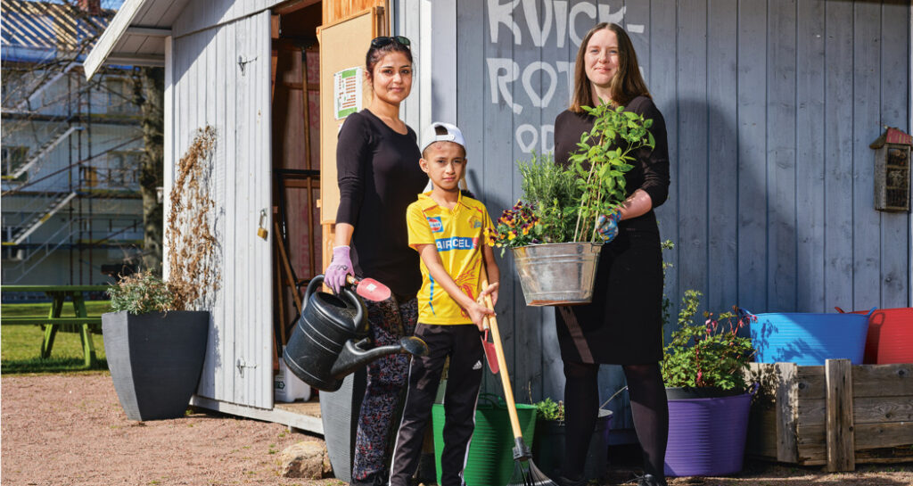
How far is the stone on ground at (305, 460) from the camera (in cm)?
450.4
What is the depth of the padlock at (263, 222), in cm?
596.5
